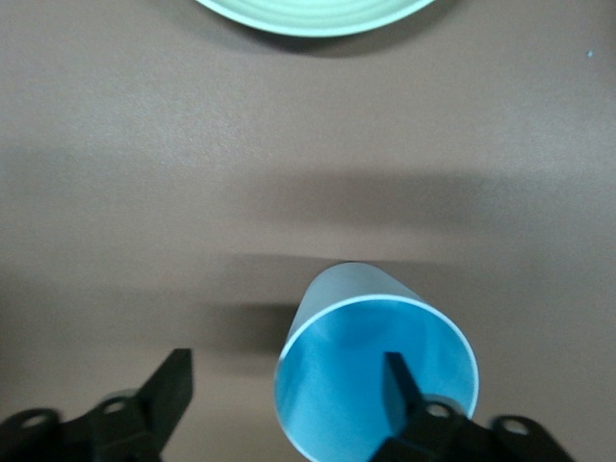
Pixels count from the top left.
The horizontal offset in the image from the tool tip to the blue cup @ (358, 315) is 4 cm to the right.
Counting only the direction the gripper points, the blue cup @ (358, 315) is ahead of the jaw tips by 5 cm.
